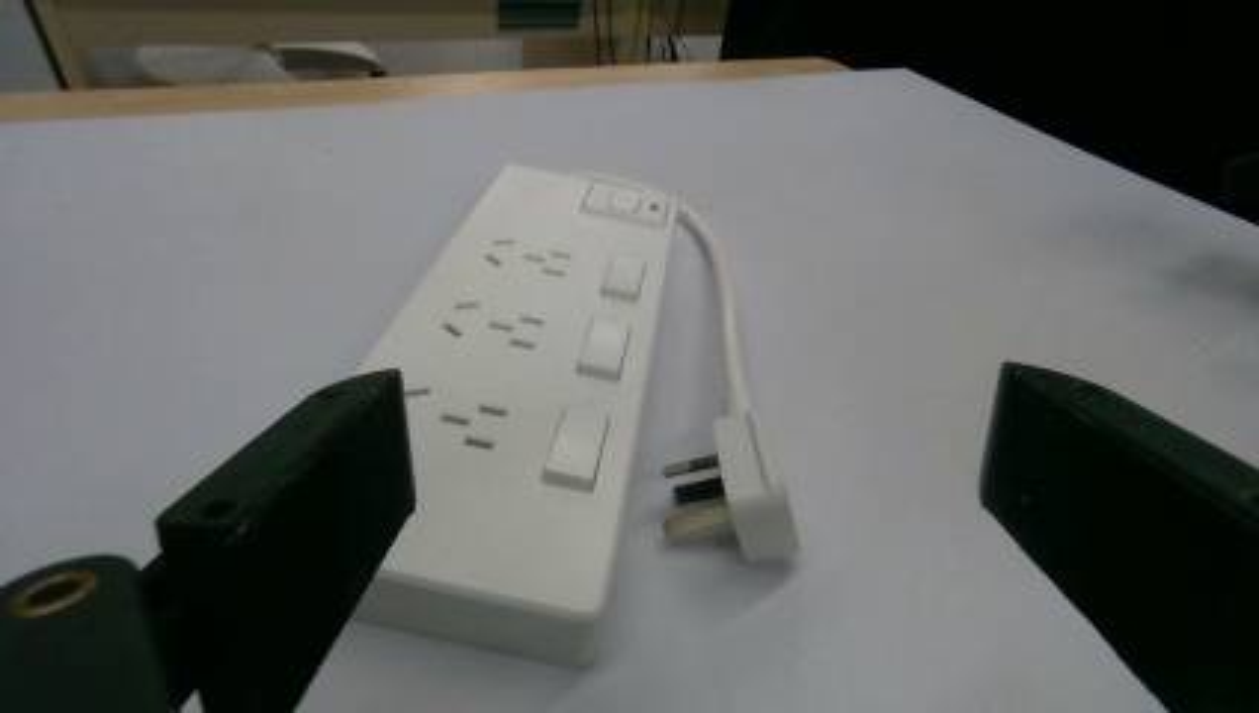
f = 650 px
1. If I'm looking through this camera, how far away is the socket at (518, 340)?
Roughly 21.2 cm.
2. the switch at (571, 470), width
Approximately 1.3 cm.
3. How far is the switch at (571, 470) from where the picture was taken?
Estimated at 17.3 cm.
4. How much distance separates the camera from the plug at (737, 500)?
It's 17.2 cm away.
